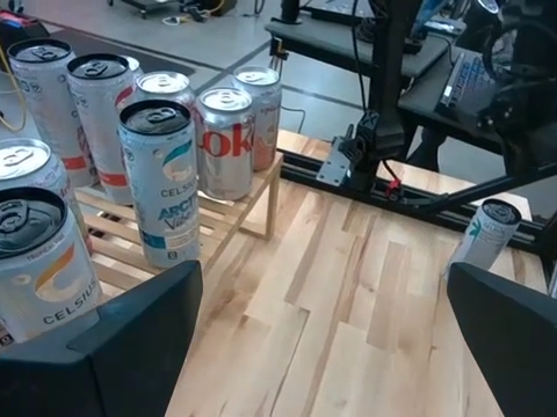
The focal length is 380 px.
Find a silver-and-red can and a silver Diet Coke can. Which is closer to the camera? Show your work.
Silver-and-red can: pixel (225, 123), depth ≈ 38.5 cm
Silver Diet Coke can: pixel (257, 80), depth ≈ 44.1 cm
Comparison: 38.5 < 44.1
Closer to the camera: silver-and-red can
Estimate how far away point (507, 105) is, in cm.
42.3
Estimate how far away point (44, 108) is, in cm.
37.1
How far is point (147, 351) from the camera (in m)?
0.075
